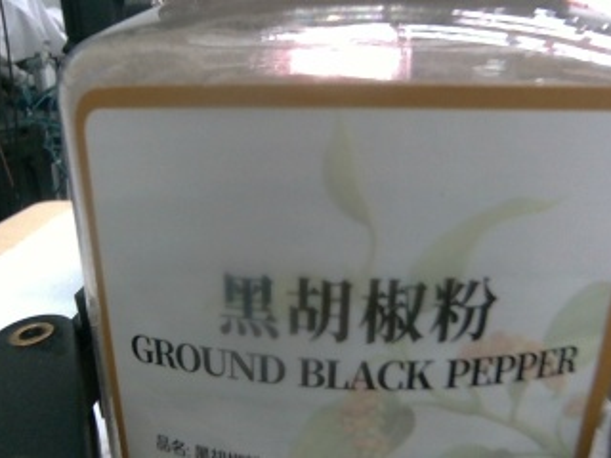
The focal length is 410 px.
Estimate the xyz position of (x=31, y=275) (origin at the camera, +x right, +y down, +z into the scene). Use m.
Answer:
(-0.215, 0.037, 0.314)

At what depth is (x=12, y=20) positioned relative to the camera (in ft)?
6.827

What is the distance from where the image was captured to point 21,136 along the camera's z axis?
5.150 ft

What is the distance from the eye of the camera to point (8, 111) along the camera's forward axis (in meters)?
1.883

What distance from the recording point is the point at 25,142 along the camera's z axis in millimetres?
1600

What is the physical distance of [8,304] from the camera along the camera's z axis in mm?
275

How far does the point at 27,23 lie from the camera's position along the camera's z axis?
7.052ft

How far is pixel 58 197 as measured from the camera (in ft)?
6.207

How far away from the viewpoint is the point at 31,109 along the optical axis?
1.824 meters

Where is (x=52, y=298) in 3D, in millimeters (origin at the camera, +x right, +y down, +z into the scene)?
(-179, 49, 284)

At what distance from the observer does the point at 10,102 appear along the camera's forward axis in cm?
189.3

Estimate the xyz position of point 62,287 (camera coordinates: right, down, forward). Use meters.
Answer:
(-0.181, 0.043, 0.300)
